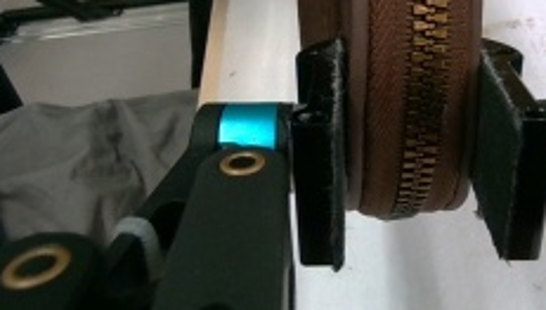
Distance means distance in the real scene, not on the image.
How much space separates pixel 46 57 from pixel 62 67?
8.7 centimetres

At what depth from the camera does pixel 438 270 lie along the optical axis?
17.8 cm

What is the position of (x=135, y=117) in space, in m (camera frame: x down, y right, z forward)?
(-0.030, -0.101, 0.410)

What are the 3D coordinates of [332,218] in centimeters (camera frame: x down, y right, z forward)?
(1.1, 1.1, 9.1)

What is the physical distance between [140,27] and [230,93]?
4.703 feet

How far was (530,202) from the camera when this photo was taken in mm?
81

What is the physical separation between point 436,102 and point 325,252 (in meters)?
0.04

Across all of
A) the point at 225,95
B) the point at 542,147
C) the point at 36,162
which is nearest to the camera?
the point at 542,147

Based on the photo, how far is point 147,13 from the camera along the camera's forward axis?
1.65 metres

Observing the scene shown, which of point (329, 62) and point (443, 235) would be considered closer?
point (329, 62)

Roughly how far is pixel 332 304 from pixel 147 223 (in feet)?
0.38

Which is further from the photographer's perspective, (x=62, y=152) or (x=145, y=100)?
(x=145, y=100)

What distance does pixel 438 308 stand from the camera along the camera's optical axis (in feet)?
0.56

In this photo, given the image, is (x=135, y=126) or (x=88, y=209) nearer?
(x=88, y=209)

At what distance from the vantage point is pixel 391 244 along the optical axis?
0.621ft

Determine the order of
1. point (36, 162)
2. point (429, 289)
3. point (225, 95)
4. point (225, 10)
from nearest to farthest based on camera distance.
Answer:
point (429, 289) < point (225, 95) < point (225, 10) < point (36, 162)

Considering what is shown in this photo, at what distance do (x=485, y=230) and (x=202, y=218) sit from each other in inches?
5.74

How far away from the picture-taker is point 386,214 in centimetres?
11.3

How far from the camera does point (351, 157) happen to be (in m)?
0.10

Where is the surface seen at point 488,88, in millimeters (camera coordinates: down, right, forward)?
(-12, 40, 89)

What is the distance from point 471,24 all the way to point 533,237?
40 mm

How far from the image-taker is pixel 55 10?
5.635 ft

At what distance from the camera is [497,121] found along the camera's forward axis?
0.279 feet
